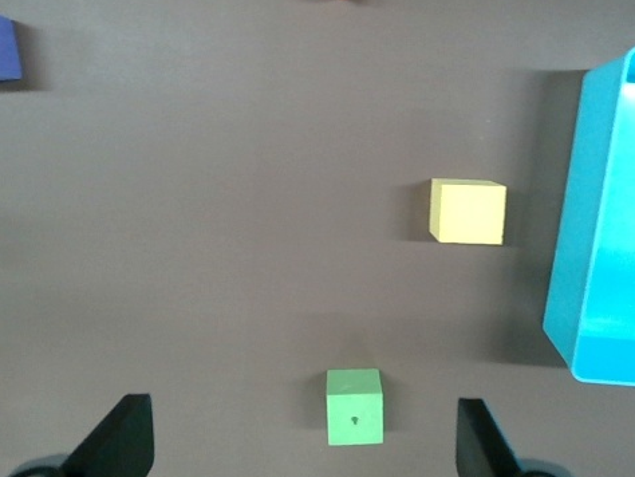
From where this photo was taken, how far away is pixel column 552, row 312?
22.3 in.
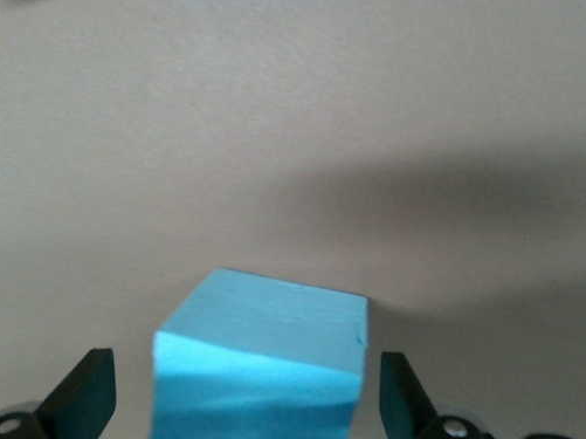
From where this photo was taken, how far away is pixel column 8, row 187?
8.2 in.
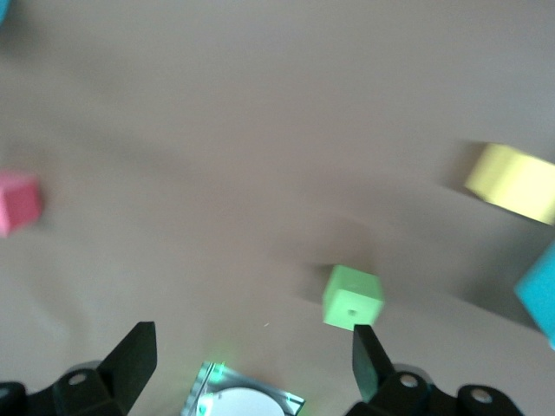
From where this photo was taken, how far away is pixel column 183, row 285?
20.9 in.
